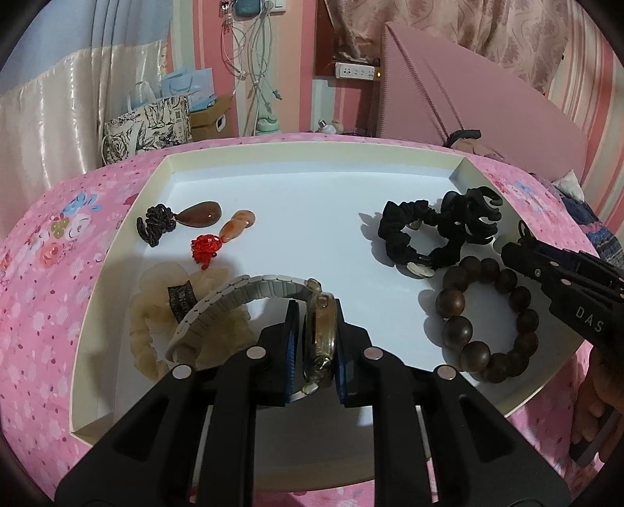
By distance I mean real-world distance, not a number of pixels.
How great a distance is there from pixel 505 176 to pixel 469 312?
0.285m

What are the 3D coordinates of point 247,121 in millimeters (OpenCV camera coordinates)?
(-252, -495, 826)

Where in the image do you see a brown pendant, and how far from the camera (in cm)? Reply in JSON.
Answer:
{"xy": [198, 215], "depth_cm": 17.2}

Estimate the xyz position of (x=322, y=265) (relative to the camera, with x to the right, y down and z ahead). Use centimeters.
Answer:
(0.7, 1.1, 15.6)

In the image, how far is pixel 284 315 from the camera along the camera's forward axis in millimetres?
128

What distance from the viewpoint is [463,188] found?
0.233 m

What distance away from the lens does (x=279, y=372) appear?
0.068 meters

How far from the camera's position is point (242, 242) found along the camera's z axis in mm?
165

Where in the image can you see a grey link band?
(234, 299)

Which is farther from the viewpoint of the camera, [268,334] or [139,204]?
[139,204]

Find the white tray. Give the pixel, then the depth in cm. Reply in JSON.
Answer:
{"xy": [312, 155], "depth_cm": 21.8}

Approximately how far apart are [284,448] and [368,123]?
39.52 inches

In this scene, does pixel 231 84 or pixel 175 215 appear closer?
pixel 175 215

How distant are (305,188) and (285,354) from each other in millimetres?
161

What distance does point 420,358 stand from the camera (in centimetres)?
11.4

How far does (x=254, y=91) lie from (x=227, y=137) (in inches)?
7.88

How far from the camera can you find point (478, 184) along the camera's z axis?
21.2 cm

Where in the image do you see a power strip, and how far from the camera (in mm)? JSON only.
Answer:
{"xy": [357, 72], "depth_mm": 688}

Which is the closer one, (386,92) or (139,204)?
(139,204)

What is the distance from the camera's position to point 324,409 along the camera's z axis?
9.6 centimetres

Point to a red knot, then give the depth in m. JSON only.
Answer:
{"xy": [206, 249], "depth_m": 0.147}

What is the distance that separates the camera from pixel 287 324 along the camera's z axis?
0.092 m

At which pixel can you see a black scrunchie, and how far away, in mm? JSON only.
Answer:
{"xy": [405, 237], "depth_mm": 155}
